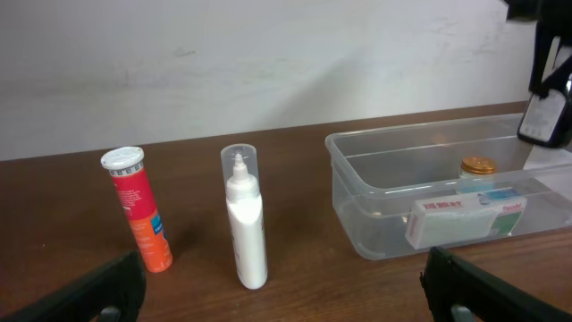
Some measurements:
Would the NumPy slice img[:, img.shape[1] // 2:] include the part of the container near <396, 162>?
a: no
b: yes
b
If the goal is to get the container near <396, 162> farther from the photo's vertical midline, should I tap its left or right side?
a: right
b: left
b
